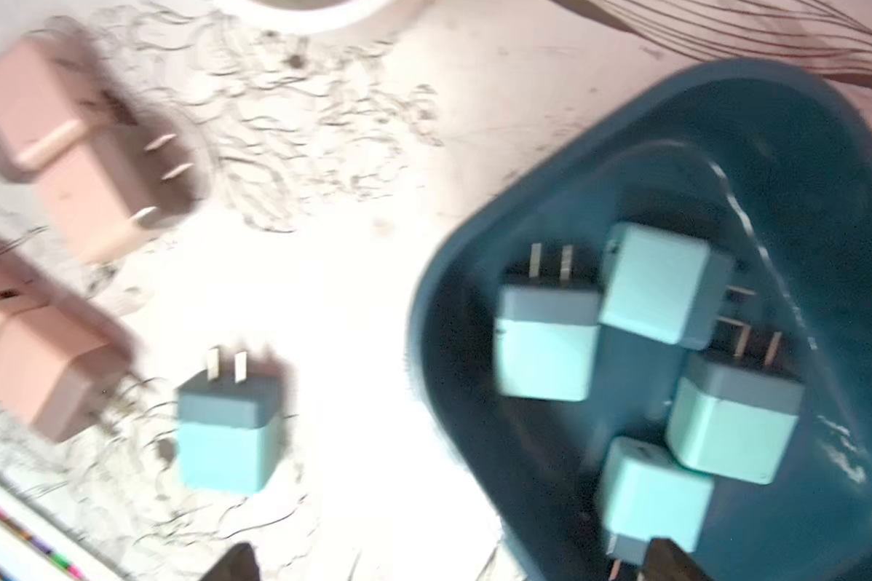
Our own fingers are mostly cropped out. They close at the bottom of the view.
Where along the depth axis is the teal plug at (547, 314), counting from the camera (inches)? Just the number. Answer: 7.9
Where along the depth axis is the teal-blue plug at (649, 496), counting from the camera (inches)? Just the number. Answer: 8.5
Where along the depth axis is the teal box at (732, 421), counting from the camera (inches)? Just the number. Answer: 8.2
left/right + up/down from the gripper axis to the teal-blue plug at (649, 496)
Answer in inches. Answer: right 3.3 and down 3.2
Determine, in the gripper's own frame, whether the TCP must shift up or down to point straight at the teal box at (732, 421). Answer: down
